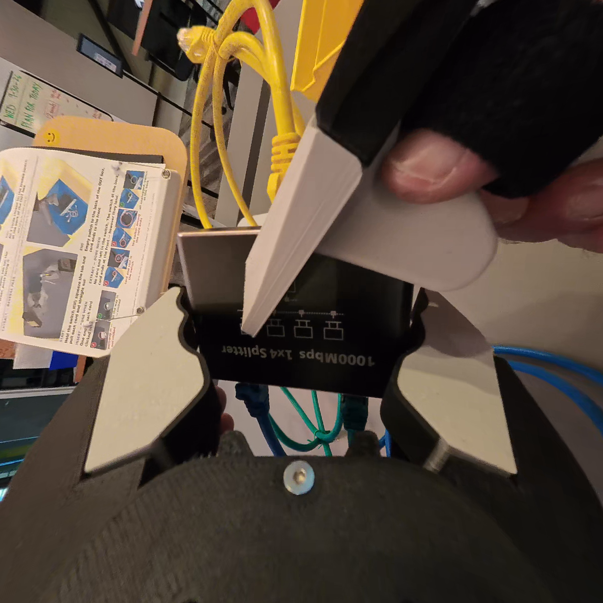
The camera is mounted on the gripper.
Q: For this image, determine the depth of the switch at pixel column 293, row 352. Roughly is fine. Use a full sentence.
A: Measured from the camera, the switch at pixel column 293, row 352 is 9 cm away.
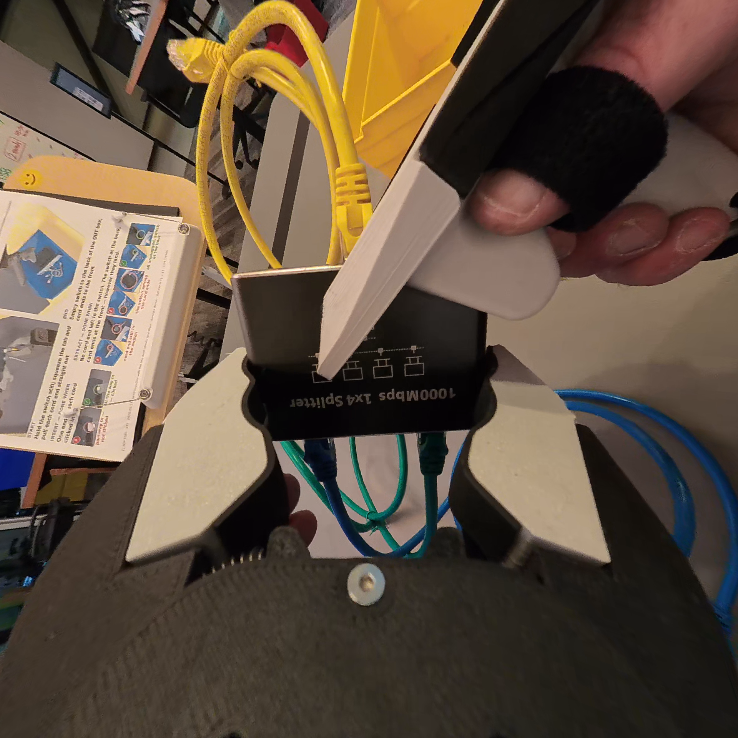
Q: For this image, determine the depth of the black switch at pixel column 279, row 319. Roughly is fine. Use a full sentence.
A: Measured from the camera, the black switch at pixel column 279, row 319 is 10 cm away.
